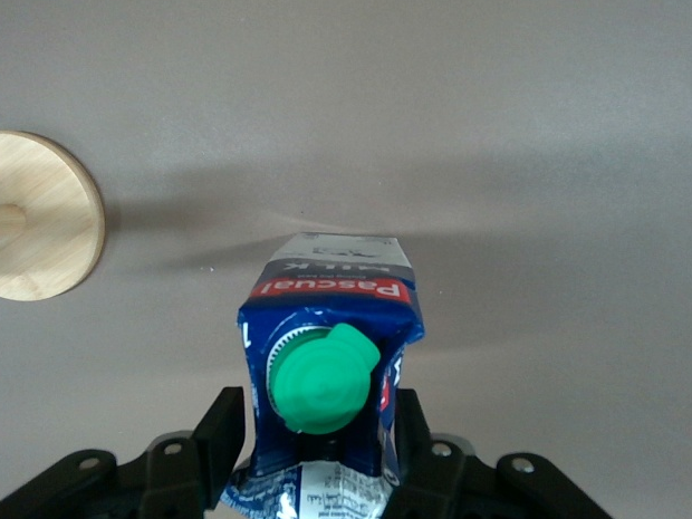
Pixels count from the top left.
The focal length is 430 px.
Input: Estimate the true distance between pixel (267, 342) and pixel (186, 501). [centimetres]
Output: Somewhere around 5.5 cm.
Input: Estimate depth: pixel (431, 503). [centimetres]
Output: Around 8.6 cm.
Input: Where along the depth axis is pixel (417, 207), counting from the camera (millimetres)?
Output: Maybe 313 mm.
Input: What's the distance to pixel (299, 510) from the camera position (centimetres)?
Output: It's 13.4 cm away.
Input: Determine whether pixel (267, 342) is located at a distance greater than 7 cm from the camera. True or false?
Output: true
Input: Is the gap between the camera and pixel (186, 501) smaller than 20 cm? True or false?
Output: true
